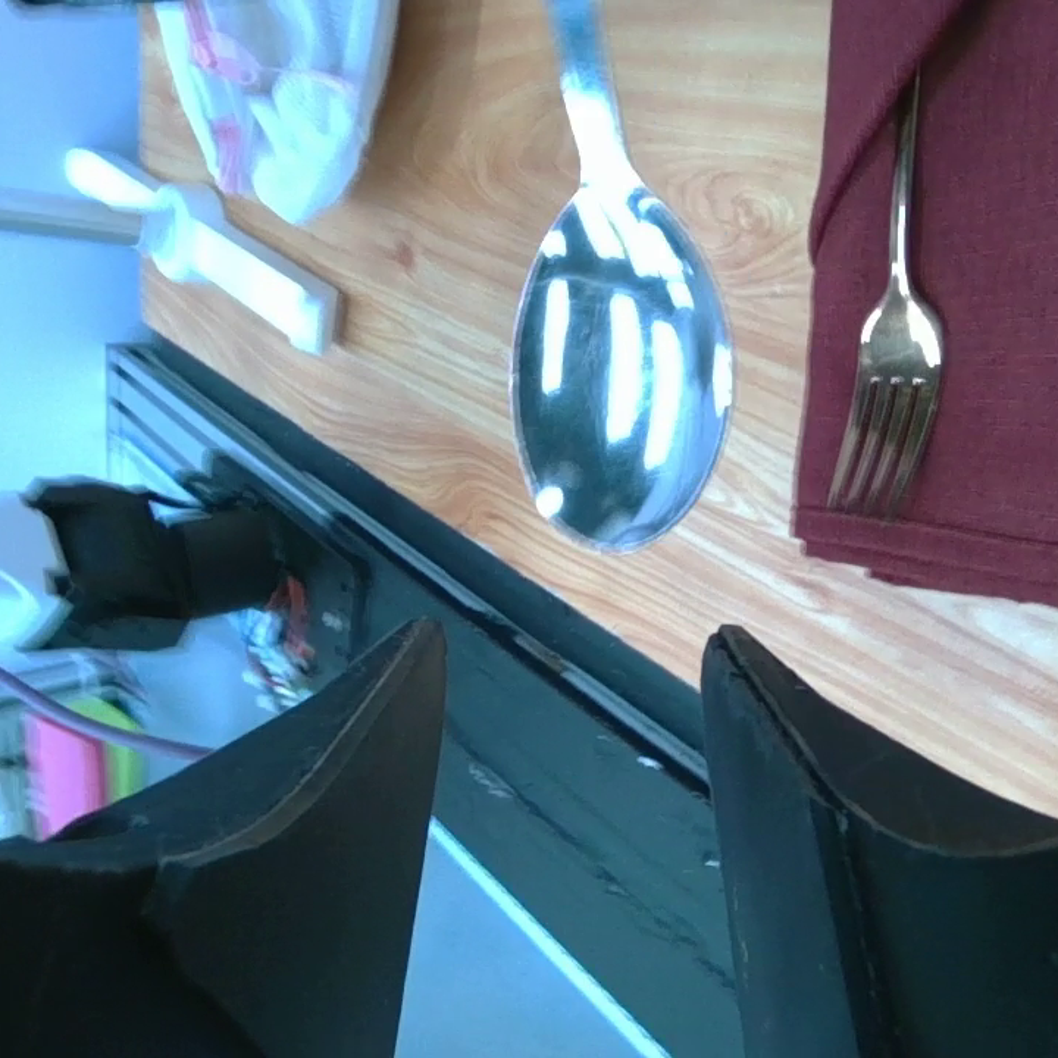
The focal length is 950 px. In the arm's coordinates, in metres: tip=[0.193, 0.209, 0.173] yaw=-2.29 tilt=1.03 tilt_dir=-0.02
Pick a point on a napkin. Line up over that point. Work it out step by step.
Napkin: at (1044, 68)
Where the gripper would land: (964, 531)
Offset right in the image ≈ 0.013 m
Offset up in the image ≈ 0.107 m
Image right, in the arm's axes = (cos(yaw), sin(yaw)) = (cos(-2.29), sin(-2.29)) = (-0.659, -0.752)
Image up, in the arm's axes = (-sin(yaw), cos(yaw)) = (0.752, -0.659)
Move = offset right × image right + offset up × image up = 0.013 × (-0.659, -0.752) + 0.107 × (0.752, -0.659) = (0.072, -0.080) m
Goal = tip + move = (0.193, 0.209) + (0.072, -0.080) = (0.265, 0.129) m
Length of the move = √(0.072² + (-0.080)²) = 0.108 m
Lined up to begin with (within 0.02 m)? 0.108 ≥ 0.02, so no
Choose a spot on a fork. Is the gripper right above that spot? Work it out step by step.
Fork: at (900, 343)
Where the gripper would land: (964, 531)
Offset right in the image ≈ -0.024 m
Offset up in the image ≈ 0.047 m
Image right, in the arm's axes = (cos(yaw), sin(yaw)) = (cos(-2.29), sin(-2.29)) = (-0.659, -0.752)
Image up, in the arm's axes = (-sin(yaw), cos(yaw)) = (0.752, -0.659)
Move = offset right × image right + offset up × image up = -0.024 × (-0.659, -0.752) + 0.047 × (0.752, -0.659) = (0.051, -0.013) m
Goal = tip + move = (0.193, 0.209) + (0.051, -0.013) = (0.244, 0.196) m
Length of the move = √(0.051² + (-0.013)²) = 0.053 m
Lined up (within 0.02 m)? 0.053 ≥ 0.02, so no
